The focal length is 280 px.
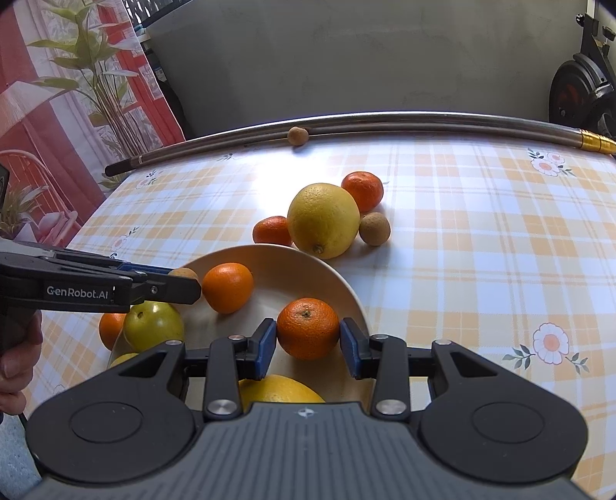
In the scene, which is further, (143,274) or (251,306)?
(251,306)

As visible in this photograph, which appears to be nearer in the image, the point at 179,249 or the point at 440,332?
the point at 440,332

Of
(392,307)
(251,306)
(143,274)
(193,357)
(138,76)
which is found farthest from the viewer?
(138,76)

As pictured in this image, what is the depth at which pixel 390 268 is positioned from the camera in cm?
20.7

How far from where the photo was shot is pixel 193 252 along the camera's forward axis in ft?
0.916

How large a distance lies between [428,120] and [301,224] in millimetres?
253

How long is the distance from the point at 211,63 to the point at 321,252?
152.2 centimetres

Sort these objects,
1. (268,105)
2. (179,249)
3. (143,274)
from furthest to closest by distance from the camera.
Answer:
(268,105) > (179,249) > (143,274)

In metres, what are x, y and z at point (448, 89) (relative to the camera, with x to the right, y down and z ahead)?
(0.643, -0.744, 1.026)

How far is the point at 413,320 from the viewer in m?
0.174

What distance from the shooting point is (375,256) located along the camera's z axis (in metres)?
0.218

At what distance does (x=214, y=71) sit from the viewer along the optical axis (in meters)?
1.255

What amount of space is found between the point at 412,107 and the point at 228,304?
1.328 metres

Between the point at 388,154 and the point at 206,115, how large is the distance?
4.998 feet

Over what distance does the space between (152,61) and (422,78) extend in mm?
1434

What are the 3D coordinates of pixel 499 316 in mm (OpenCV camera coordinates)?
(127, 41, 155)

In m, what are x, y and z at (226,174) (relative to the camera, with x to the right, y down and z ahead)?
(-0.112, -0.111, 0.379)

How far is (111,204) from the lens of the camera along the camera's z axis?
1.464 ft

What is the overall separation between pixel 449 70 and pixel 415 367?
1.350 m

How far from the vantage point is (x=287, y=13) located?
95.2 centimetres

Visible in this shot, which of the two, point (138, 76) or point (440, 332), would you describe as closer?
point (440, 332)

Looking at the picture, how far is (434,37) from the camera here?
86.5 centimetres

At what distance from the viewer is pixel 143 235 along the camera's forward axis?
332 mm
